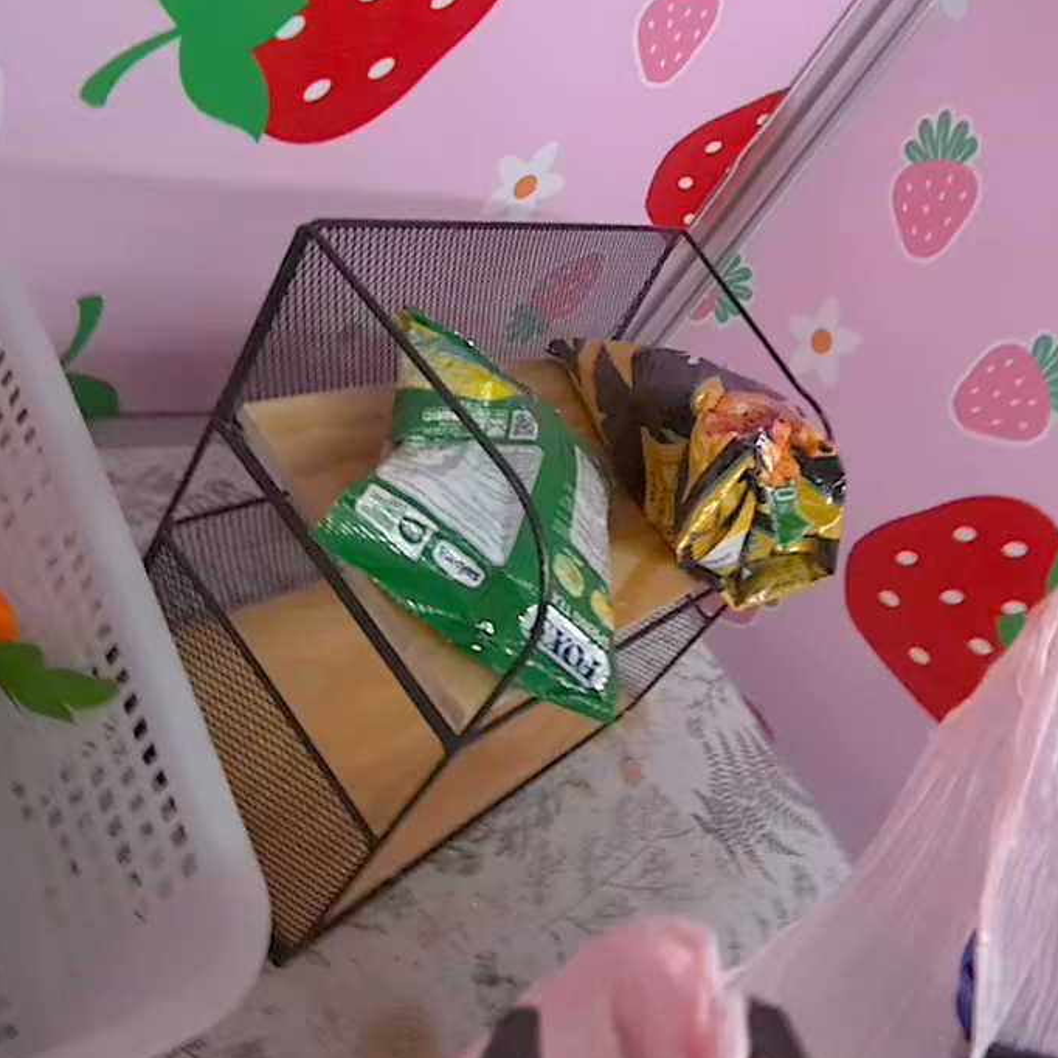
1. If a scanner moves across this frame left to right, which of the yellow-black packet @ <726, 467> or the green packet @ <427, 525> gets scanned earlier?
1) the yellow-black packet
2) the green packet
2)
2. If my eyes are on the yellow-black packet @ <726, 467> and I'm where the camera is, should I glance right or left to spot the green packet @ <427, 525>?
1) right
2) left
2)
